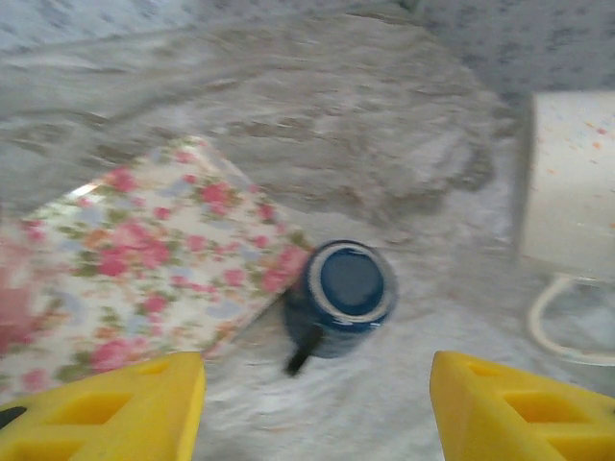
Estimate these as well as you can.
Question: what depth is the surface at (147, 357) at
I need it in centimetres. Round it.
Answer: Approximately 32 centimetres.

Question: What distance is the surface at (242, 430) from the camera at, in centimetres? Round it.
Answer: About 31 centimetres.

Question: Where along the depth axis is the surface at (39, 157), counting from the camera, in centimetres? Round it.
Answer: Maybe 40 centimetres.

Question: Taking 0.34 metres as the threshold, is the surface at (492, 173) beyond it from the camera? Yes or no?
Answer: Yes.

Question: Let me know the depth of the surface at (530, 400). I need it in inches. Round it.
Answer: About 3 inches.

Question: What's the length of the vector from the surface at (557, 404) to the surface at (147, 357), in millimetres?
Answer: About 321 millimetres.

